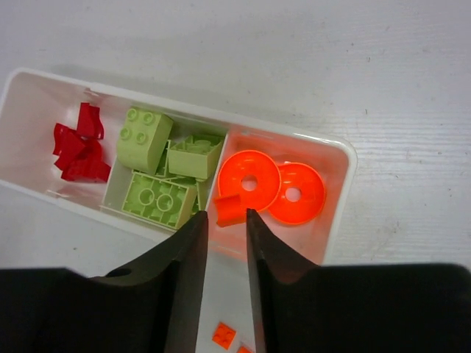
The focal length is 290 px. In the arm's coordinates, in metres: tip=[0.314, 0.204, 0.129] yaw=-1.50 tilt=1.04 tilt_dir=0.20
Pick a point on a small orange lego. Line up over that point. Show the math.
Small orange lego: pixel (223, 336)
Where the gripper would land: (226, 216)
Error right in the image: about -0.033 m
Error up in the image: about -0.100 m
Image right, in the arm's axes = (cos(yaw), sin(yaw)) = (cos(-1.50), sin(-1.50)) = (0.071, -0.997)
Image up, in the arm's axes = (-sin(yaw), cos(yaw)) = (0.997, 0.071)
Move = error right * image right + error up * image up = -0.033 * (0.071, -0.997) + (-0.100) * (0.997, 0.071) = (-0.102, 0.026) m
Target = tip + move = (0.314, 0.204) + (-0.102, 0.026) = (0.212, 0.230) m
Length of the move = sqrt((-0.102)^2 + 0.026^2) = 0.105 m
Lined up already (within 0.02 m)? 0.105 >= 0.02, so no
